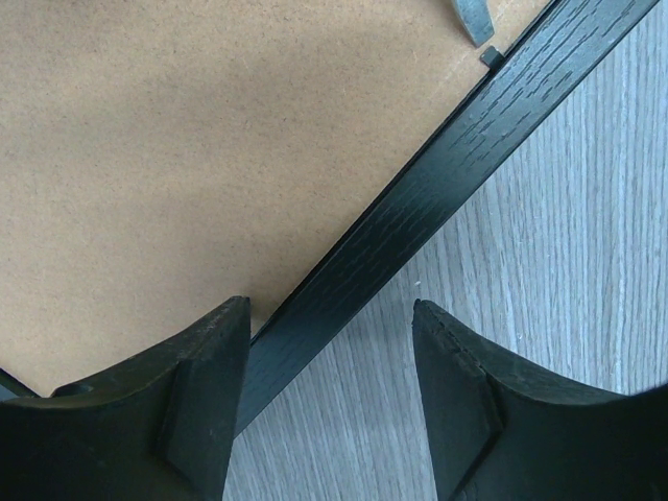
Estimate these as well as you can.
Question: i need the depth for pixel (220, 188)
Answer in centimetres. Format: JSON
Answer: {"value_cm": 13.9}

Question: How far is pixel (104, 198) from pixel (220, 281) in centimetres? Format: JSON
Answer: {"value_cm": 4.5}

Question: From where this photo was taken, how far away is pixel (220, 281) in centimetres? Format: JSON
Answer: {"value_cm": 14.9}

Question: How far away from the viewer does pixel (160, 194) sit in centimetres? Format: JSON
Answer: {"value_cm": 14.2}

